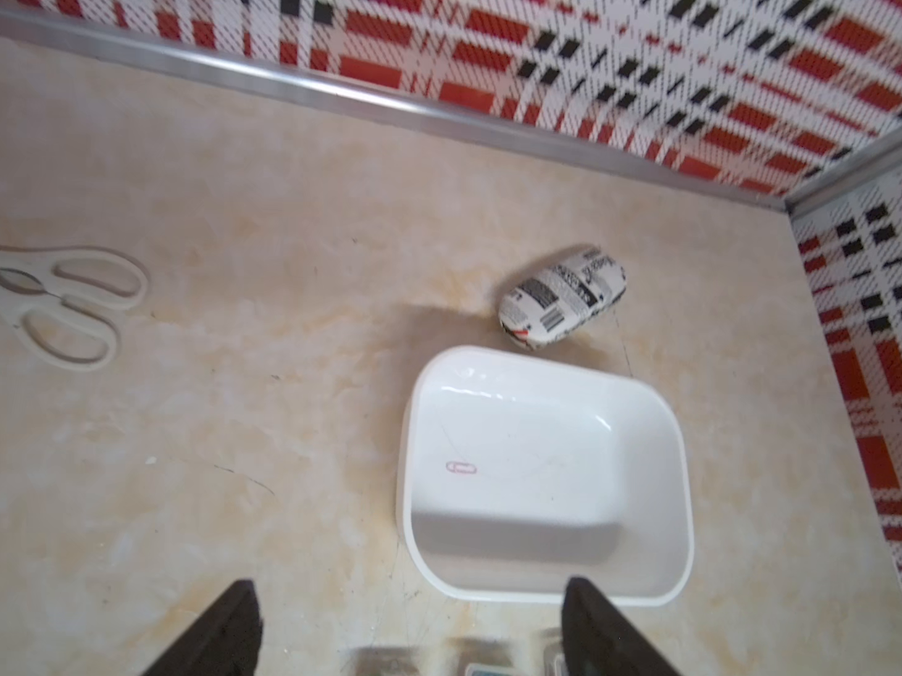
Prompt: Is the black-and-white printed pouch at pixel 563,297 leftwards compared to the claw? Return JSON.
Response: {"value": false}

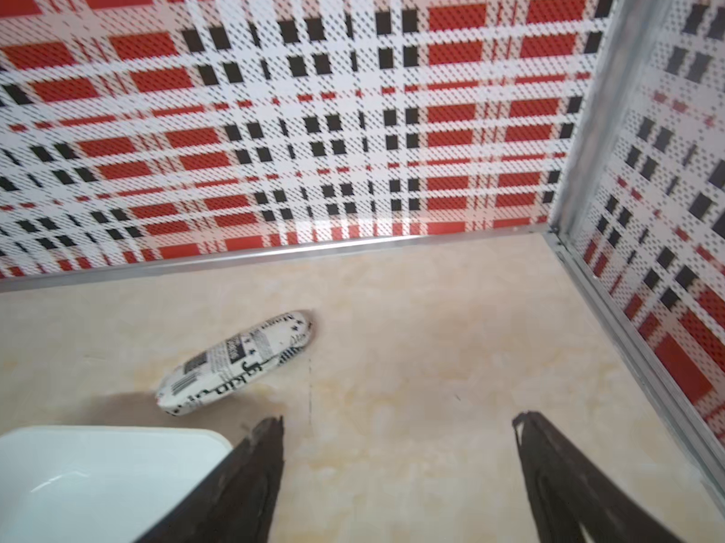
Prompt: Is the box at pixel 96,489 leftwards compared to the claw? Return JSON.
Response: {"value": true}

